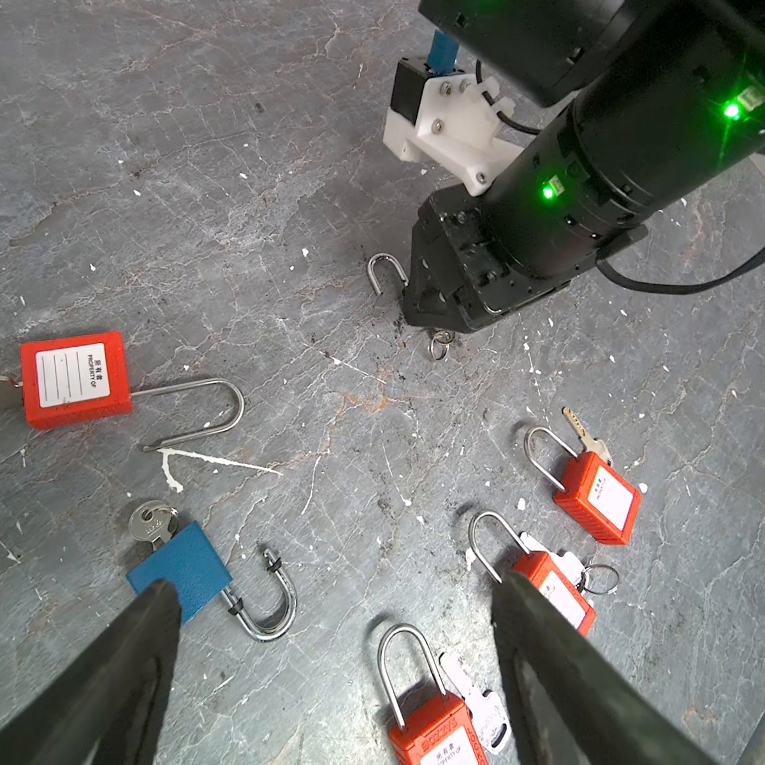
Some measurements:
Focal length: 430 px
Suppose the picture is spun 180°: on which side of the thin key near (591,442) does the red padlock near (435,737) land, left or right?
a. right
b. left
a
Raising the minimum range of a depth filter until one of the thin key near (591,442) or the red padlock is dropped, which goes first?
a. the red padlock
b. the thin key
a
Would pushing the thin key near (591,442) to the right, as seen from the camera, move it toward the red padlock?
a. no
b. yes
a
